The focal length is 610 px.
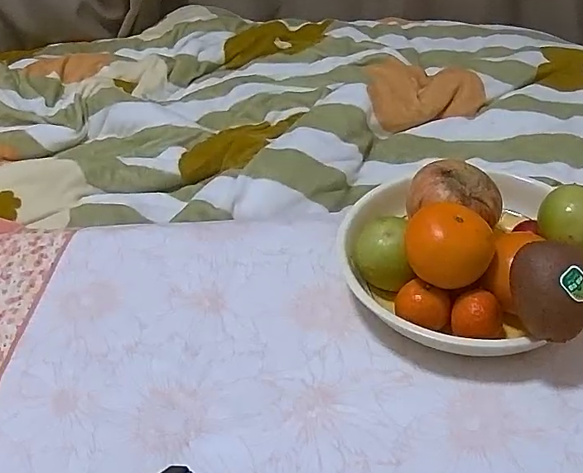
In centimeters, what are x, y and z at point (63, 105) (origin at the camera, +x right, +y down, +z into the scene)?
(-45.1, -26.6, 114.2)

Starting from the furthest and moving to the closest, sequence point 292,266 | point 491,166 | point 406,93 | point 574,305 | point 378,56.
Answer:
1. point 378,56
2. point 406,93
3. point 491,166
4. point 292,266
5. point 574,305

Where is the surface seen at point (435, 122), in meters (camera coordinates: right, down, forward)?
(0.235, -0.195, 1.008)

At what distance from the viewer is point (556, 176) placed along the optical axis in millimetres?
840

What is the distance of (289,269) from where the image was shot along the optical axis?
477mm

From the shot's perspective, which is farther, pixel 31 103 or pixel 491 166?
pixel 31 103

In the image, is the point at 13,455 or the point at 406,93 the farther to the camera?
the point at 406,93

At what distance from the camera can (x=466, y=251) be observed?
0.374 metres

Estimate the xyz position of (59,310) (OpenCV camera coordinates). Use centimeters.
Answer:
(-19.0, 5.4, 47.7)

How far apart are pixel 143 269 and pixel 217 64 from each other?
86.2 centimetres

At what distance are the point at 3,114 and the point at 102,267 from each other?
31.11 inches

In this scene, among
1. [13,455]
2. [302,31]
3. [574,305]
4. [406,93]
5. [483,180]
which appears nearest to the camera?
[574,305]

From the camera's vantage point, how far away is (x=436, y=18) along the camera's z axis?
4.978 feet

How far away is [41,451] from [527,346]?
32.3 cm

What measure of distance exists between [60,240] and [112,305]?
119 mm

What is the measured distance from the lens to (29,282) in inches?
20.07

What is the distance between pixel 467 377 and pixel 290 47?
1.094m

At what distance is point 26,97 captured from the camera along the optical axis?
1161 millimetres

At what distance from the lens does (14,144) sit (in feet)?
3.523

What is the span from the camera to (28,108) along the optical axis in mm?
1145

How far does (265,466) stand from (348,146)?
648 mm

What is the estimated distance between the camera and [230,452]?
1.169ft

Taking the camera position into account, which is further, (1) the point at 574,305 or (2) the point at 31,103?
(2) the point at 31,103
